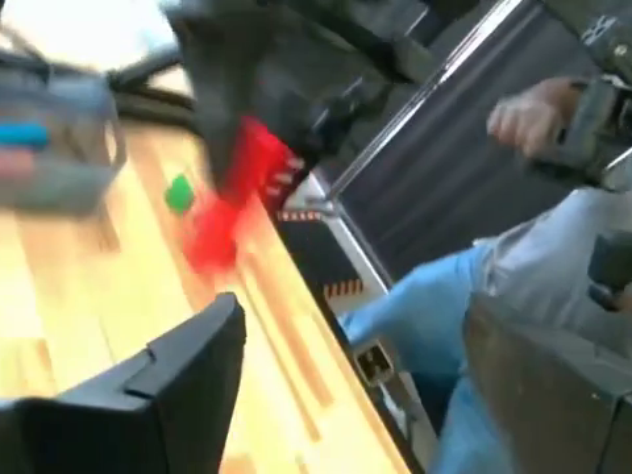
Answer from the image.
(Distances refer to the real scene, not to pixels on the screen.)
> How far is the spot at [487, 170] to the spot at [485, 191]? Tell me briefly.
About 9.2 centimetres apart.
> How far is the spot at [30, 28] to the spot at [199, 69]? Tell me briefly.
About 56.1 centimetres apart.
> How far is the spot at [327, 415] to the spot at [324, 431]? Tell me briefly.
About 1.8 centimetres apart.
